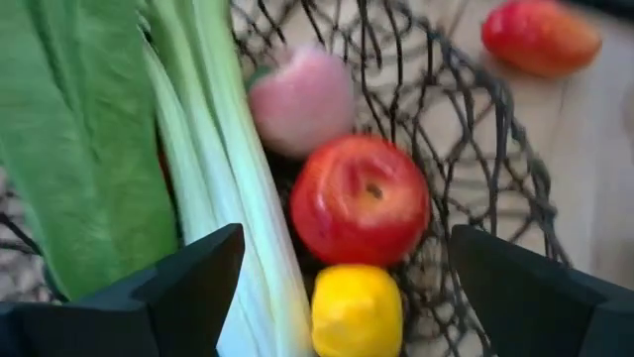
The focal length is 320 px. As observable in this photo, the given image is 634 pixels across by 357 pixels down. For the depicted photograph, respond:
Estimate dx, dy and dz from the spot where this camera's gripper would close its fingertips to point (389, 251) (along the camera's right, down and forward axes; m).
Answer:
(0.025, 0.016, 0.053)

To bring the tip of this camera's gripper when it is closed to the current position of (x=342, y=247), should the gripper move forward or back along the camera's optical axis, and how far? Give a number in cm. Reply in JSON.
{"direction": "forward", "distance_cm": 5.1}

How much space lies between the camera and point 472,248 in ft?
0.306

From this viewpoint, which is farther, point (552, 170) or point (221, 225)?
point (552, 170)

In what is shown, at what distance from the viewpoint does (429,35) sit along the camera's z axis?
0.355 m

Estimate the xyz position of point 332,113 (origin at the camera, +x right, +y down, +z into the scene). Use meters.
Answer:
(0.007, -0.040, 0.188)

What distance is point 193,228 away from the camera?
0.554ft

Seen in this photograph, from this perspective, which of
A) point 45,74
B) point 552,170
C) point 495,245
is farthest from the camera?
point 552,170

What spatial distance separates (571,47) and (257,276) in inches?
13.47

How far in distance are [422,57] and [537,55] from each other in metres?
0.106

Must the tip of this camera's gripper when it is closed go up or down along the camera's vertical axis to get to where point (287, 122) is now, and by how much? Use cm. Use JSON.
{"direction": "up", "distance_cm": 5.3}

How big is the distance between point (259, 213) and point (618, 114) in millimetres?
381

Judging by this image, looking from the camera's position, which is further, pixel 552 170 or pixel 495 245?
pixel 552 170

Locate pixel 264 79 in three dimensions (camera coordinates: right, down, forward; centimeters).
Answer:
(-3.2, -5.9, 18.6)

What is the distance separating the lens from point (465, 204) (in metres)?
0.272

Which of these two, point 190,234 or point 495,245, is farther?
point 190,234

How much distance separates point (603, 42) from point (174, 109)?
468mm

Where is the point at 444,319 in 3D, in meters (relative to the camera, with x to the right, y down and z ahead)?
(0.091, 0.101, 0.234)

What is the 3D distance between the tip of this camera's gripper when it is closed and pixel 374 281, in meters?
0.058

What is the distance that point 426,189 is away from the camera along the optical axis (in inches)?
6.97

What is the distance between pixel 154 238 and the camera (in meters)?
0.168

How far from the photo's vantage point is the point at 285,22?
34.8 centimetres

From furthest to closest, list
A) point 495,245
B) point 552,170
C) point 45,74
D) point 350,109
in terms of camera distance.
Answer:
point 552,170 > point 350,109 > point 45,74 > point 495,245

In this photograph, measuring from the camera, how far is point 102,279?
0.512ft

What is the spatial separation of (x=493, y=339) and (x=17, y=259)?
0.297 m

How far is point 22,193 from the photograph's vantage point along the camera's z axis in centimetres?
14.1

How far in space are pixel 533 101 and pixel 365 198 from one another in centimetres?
26.7
